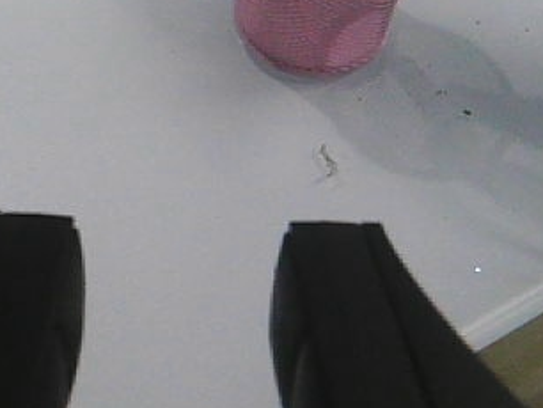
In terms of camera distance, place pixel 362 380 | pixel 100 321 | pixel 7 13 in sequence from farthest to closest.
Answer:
pixel 7 13 > pixel 100 321 > pixel 362 380

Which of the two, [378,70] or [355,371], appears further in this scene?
[378,70]

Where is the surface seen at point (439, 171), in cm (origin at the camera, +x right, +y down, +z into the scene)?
(7.8, -1.6, 41.9)

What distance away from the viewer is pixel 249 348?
0.373 metres

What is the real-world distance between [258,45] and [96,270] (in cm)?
13.8

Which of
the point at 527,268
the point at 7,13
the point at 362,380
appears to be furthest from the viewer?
the point at 7,13

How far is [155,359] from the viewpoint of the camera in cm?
36.7

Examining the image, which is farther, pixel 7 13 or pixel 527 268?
pixel 7 13

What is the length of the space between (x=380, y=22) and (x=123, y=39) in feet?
0.426

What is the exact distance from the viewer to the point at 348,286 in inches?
4.08

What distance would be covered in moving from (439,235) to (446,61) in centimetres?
9.7

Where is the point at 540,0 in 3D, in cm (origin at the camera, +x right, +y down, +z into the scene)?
(14.3, -10.8, 47.1)

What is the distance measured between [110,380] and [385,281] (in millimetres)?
275

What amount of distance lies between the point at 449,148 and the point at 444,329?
0.336m

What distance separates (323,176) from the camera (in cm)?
41.2

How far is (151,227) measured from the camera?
39.2cm

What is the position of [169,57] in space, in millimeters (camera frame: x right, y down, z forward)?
(-51, -74, 434)

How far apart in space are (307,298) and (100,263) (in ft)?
0.961

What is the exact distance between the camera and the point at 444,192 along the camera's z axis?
1.359 ft

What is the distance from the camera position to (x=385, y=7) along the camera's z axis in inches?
16.00

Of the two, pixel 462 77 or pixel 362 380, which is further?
pixel 462 77

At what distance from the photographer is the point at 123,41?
43.6cm

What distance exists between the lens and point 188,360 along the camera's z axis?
0.368m
